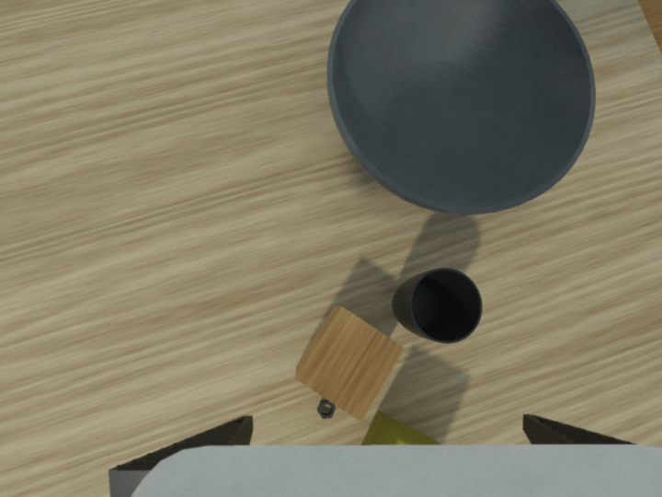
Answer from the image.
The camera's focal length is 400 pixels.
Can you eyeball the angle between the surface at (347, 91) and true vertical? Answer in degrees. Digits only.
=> 46
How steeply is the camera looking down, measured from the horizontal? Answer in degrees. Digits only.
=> 81
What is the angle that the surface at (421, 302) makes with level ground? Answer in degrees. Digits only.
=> 0
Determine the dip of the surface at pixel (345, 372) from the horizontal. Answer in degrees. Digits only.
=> 0
